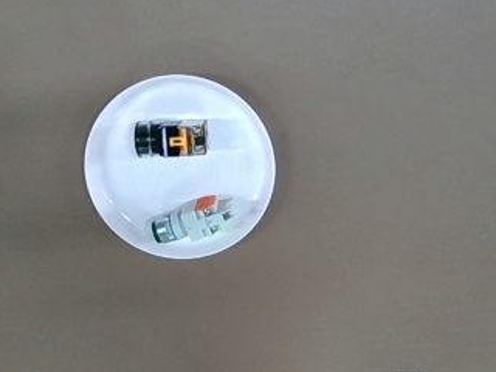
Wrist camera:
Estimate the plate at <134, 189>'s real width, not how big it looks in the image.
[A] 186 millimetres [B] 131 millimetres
A
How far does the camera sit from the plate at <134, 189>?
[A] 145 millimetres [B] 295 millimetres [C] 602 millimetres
C
